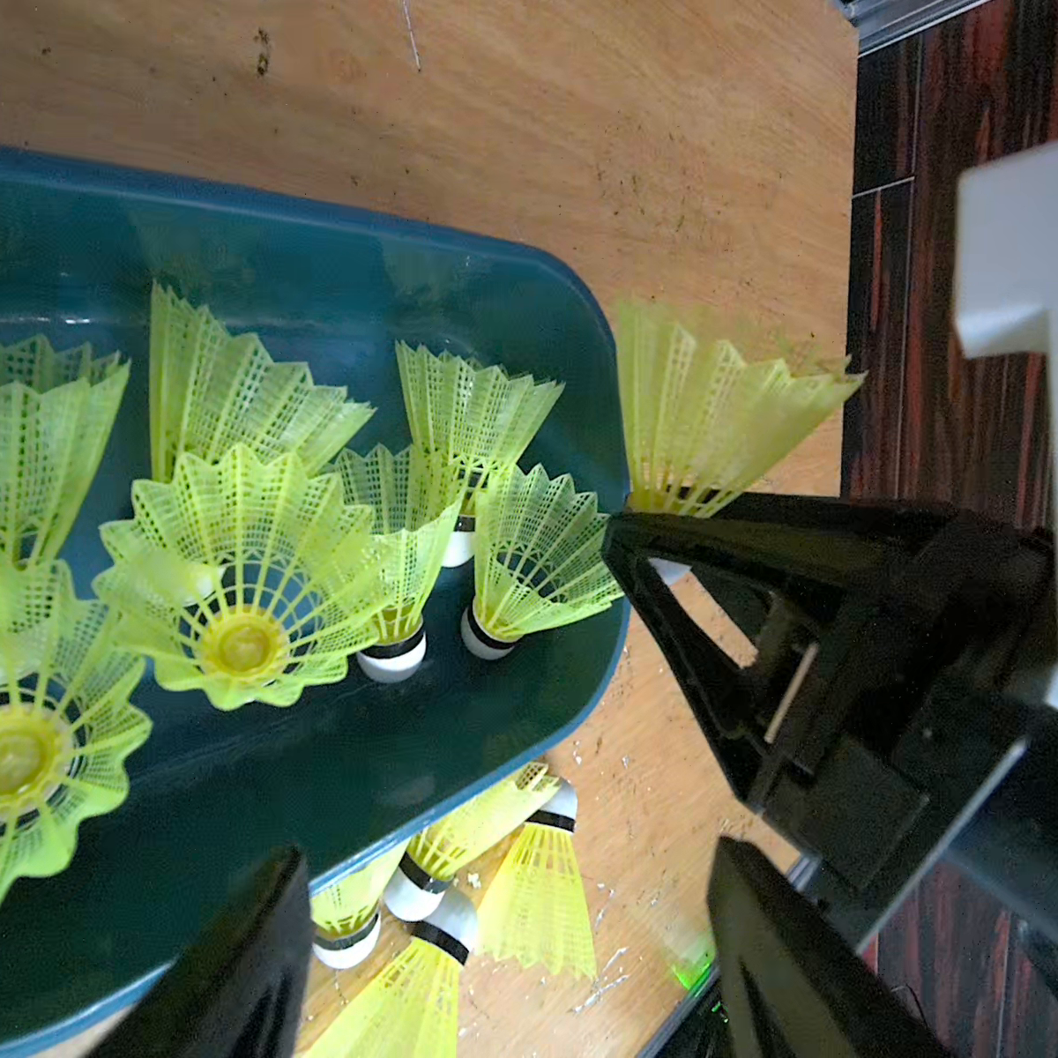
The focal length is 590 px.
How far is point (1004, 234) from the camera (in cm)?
9.6
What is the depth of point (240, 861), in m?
0.167
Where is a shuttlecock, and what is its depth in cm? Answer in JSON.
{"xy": [243, 582], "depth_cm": 17.6}
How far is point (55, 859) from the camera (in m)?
0.117
